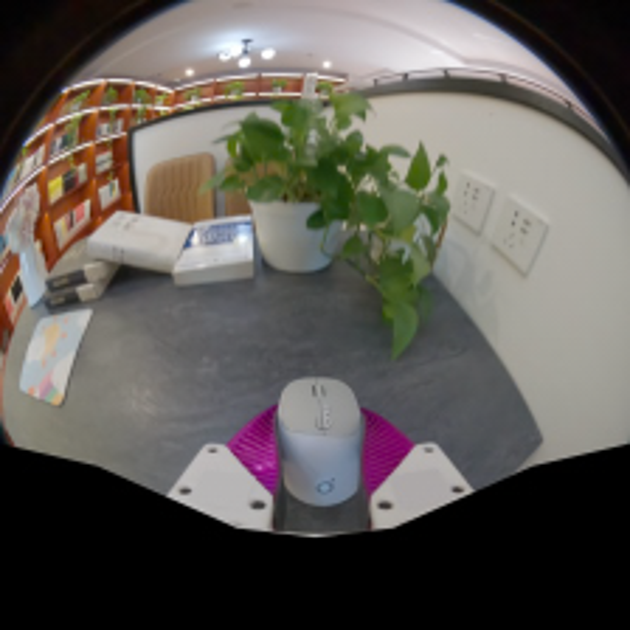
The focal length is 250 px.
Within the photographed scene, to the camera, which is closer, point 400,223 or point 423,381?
point 400,223

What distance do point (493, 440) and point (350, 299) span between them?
29.0 cm

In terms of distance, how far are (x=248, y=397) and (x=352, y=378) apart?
0.116 meters

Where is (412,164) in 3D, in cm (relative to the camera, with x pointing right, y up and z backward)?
(11.4, 17.8, -23.6)

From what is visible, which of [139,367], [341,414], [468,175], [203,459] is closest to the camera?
[203,459]

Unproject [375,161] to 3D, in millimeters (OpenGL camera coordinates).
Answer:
(73, 186, -252)

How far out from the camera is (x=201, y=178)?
990 mm

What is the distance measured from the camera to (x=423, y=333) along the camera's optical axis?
13.00 inches

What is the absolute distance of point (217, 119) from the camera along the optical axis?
90.2 centimetres

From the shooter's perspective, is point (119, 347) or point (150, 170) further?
point (150, 170)

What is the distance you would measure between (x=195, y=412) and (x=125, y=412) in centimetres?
9.6

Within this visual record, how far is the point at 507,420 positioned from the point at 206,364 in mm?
389

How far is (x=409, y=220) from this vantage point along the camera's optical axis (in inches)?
8.68

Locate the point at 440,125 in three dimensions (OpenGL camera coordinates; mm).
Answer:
(253, 384, -331)

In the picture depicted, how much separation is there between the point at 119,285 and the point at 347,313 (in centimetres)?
42.9

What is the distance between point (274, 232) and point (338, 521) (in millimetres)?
377

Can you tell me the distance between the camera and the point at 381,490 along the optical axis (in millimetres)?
69

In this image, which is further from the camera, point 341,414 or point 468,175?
point 468,175

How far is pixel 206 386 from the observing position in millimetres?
243

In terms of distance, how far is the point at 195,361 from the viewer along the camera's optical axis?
0.872ft

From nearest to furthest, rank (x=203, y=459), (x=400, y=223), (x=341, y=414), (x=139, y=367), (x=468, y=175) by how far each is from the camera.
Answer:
(x=203, y=459)
(x=341, y=414)
(x=400, y=223)
(x=139, y=367)
(x=468, y=175)

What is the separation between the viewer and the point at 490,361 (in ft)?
0.968

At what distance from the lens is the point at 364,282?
1.338 ft
